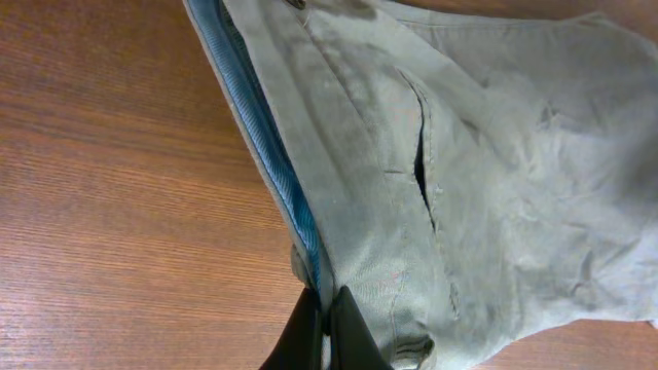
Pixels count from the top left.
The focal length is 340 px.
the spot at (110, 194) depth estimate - 8.5 inches
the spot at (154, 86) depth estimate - 8.7 inches
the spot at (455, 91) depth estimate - 10.8 inches
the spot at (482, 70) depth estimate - 11.0 inches
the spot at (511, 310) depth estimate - 11.9 inches
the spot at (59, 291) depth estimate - 8.4 inches
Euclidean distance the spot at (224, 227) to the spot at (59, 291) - 4.3 inches
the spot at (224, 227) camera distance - 9.4 inches
